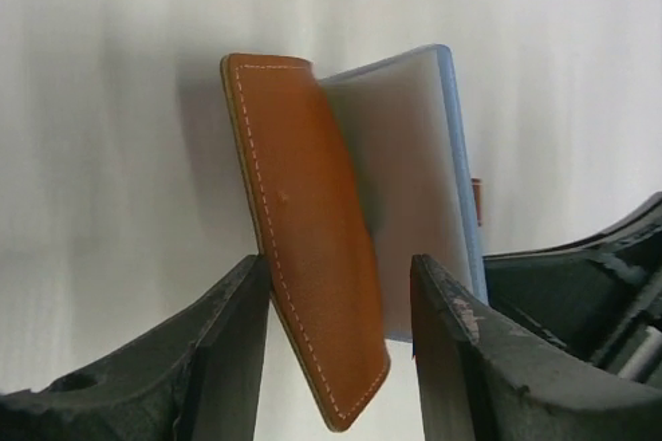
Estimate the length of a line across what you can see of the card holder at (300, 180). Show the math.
True span ~ 10.1 cm
Edge pixels: (269, 56), (358, 414)
Span in the image = sqrt((358 - 269)**2 + (414 - 56)**2) = 369 px
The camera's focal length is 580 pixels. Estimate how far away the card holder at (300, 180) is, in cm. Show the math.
Depth = focal length * true span / span in the image = 580 * 10.1 / 369 = 15.9 cm
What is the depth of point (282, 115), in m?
0.156
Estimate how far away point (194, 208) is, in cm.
18.9
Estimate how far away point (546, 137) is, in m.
0.372
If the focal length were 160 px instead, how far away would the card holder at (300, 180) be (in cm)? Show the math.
Depth = focal length * true span / span in the image = 160 * 10.1 / 369 = 4.4 cm
